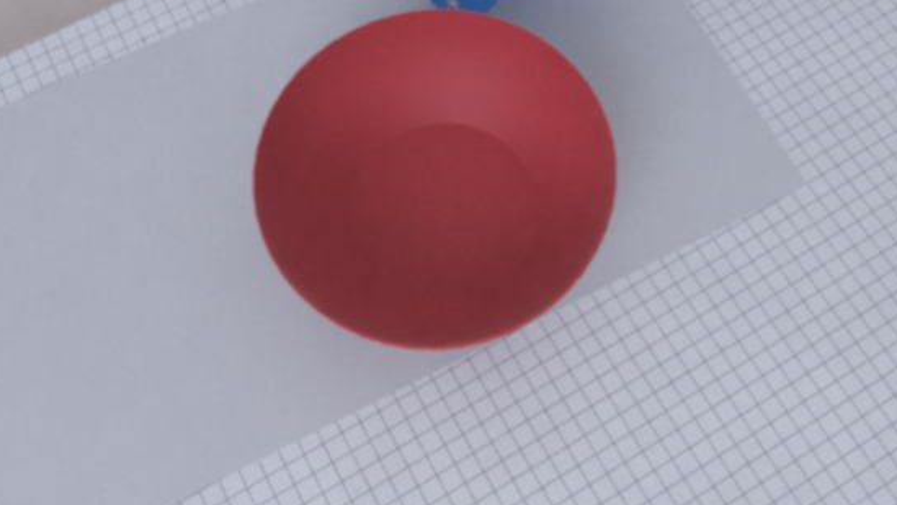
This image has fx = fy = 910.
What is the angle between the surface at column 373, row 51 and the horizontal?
71°
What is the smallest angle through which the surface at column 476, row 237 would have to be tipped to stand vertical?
90°
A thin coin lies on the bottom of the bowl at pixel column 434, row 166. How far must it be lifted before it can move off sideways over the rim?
6.3 cm
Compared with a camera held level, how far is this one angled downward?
73°
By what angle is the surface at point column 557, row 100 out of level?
63°
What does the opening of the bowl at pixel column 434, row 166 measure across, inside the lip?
17.5 cm
